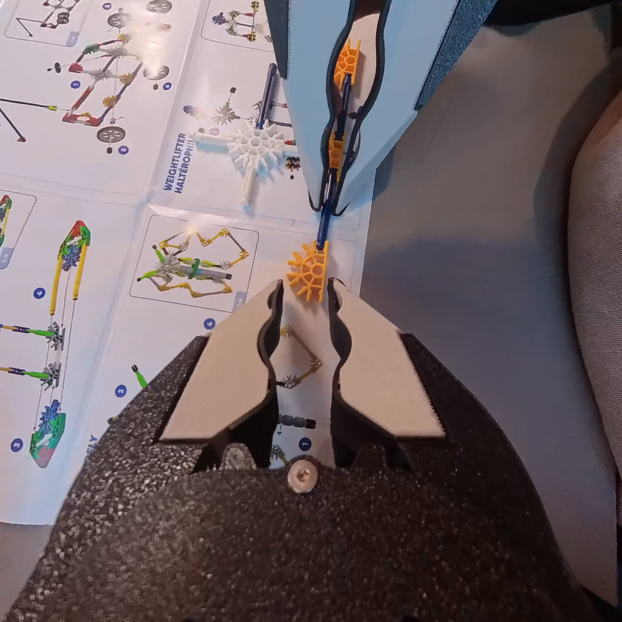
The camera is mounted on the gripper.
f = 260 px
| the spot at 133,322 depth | 0.156 metres |
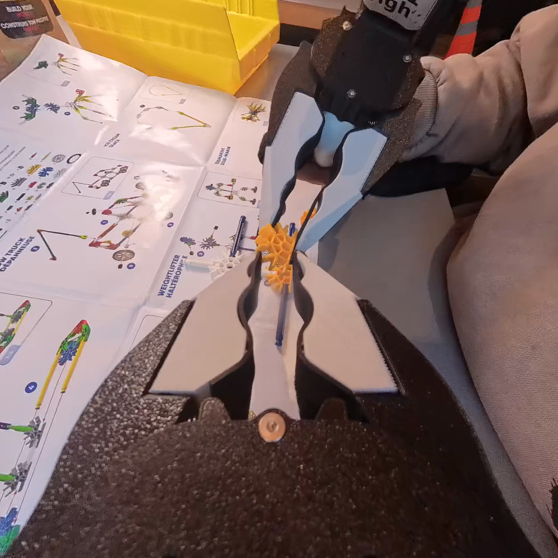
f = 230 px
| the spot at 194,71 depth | 0.364 metres |
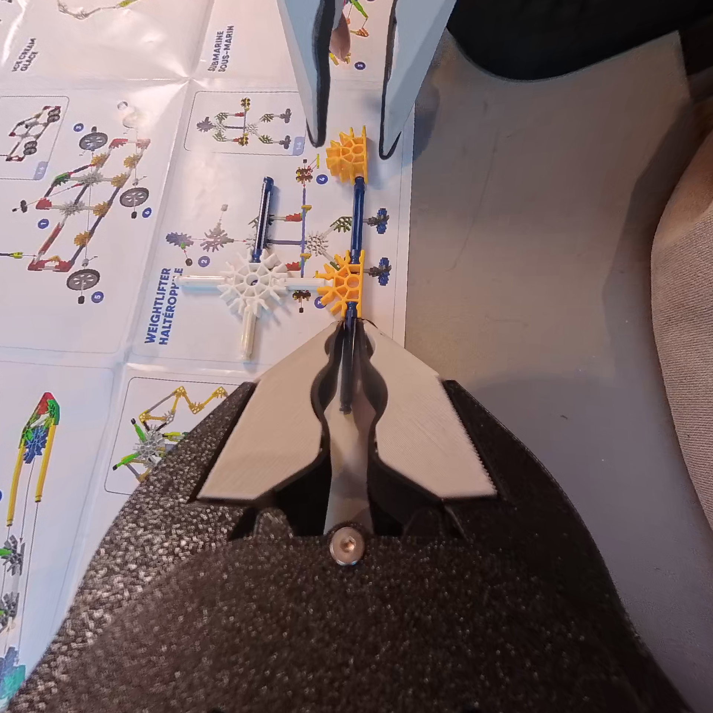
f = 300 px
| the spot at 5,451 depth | 0.149 metres |
